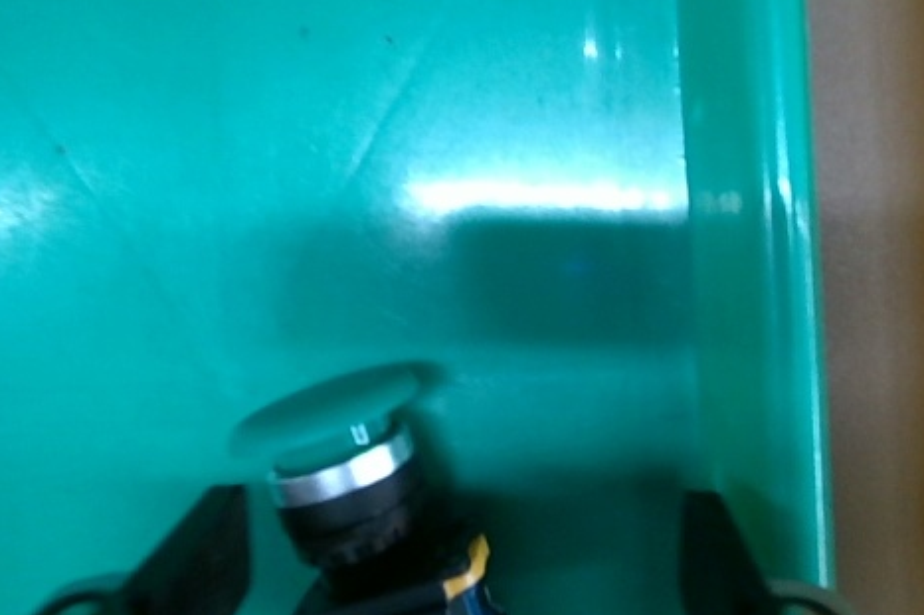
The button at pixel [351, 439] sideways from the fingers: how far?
left: 2.3 cm
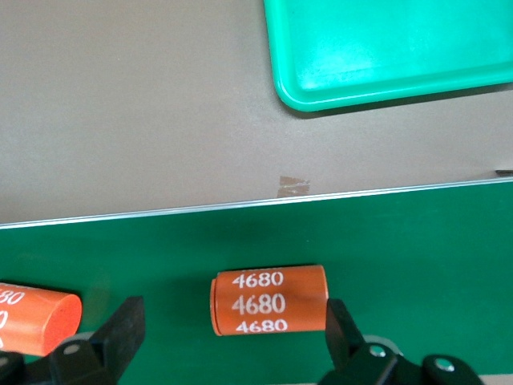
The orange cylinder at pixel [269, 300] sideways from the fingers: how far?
right: 1.9 cm
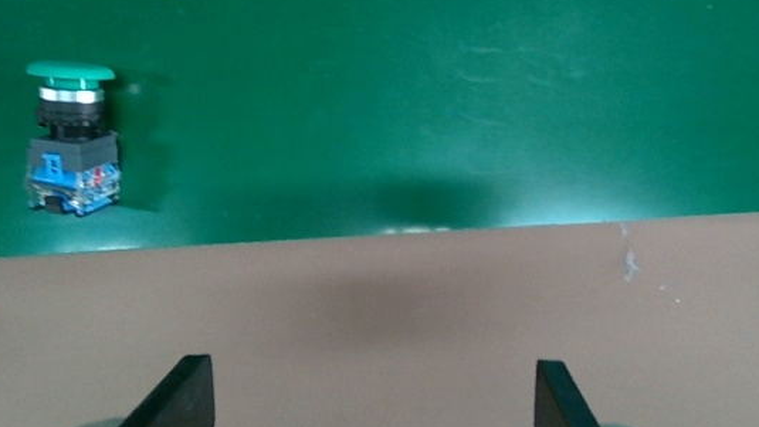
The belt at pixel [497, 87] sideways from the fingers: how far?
right: 5.5 cm
